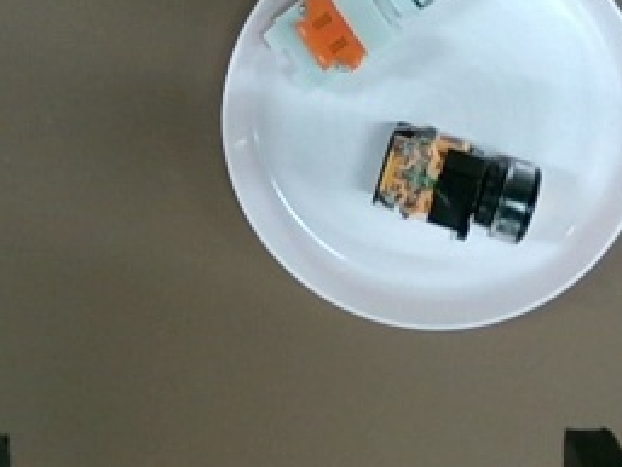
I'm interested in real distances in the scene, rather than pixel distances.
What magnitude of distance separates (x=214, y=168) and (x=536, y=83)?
152 millimetres

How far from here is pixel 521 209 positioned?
39.3 centimetres

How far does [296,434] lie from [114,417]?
92 mm

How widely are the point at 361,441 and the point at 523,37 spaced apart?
0.211 m

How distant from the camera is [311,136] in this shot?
1.388ft

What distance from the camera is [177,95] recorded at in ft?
1.413

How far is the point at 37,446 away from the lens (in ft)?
1.644

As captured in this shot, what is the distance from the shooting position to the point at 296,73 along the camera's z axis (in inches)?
15.80

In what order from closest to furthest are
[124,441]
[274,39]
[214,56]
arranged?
[274,39]
[214,56]
[124,441]

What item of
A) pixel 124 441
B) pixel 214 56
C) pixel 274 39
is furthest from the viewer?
pixel 124 441

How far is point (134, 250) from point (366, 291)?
0.114 m

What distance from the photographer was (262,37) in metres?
0.407

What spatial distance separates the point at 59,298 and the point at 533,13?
10.44 inches

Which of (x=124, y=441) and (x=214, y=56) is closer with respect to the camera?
(x=214, y=56)

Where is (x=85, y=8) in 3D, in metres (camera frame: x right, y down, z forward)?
(-0.103, -0.103, 0.424)

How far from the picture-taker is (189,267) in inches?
17.99

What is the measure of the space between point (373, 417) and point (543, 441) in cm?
8.1

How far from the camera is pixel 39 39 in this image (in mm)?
432

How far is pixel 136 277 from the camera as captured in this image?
463mm

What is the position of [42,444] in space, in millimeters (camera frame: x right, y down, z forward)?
(-136, 105, 500)

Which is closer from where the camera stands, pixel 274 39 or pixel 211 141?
pixel 274 39

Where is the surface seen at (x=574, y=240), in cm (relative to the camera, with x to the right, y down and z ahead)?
(11.6, 0.3, 41.2)
